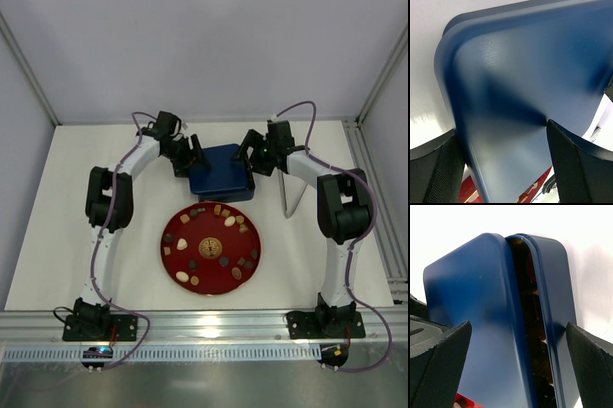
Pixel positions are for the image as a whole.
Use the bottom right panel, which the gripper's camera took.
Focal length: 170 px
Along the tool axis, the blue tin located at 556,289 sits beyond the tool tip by 0.8 in.
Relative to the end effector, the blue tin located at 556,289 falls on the right.
